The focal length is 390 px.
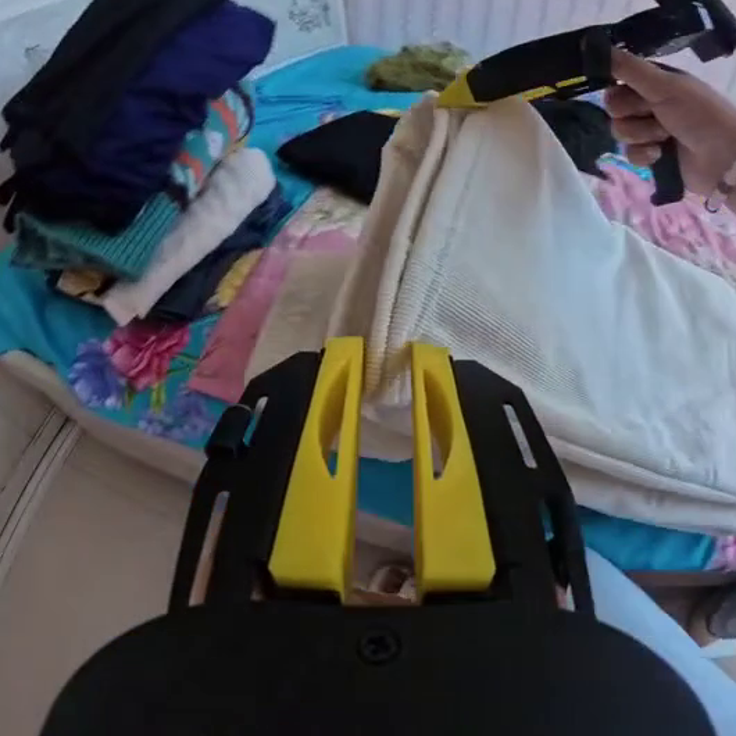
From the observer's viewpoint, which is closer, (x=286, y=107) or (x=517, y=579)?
(x=517, y=579)

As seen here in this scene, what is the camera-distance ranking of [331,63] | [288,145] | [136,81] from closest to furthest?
[136,81], [288,145], [331,63]

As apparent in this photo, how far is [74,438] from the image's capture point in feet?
3.62

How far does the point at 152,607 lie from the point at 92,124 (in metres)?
1.07

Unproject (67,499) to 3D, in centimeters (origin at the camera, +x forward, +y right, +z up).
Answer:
(99.6, -95.0, -42.5)

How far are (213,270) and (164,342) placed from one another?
131 millimetres

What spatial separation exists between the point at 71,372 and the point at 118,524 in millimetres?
682

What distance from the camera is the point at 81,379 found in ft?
1.68

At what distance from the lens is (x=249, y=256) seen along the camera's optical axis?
600mm

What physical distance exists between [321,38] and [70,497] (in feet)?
7.43

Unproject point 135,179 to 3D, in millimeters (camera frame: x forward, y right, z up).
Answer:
(362, -263, 203)

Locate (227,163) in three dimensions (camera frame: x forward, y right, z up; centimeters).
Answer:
(54.6, -22.8, 31.9)

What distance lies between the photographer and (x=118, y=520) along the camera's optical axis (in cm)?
96.6

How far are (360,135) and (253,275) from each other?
47.5 centimetres

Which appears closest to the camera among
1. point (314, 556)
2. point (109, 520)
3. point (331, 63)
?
point (314, 556)

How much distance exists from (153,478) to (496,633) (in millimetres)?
1218

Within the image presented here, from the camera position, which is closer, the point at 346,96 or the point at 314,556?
the point at 314,556

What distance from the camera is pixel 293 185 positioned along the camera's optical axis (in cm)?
75.3

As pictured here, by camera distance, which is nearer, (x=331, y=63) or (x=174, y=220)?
(x=174, y=220)

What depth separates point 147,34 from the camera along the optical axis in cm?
29.8

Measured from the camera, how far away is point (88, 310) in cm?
52.7

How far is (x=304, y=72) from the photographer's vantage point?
133.9 cm

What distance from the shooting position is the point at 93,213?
1.192 ft
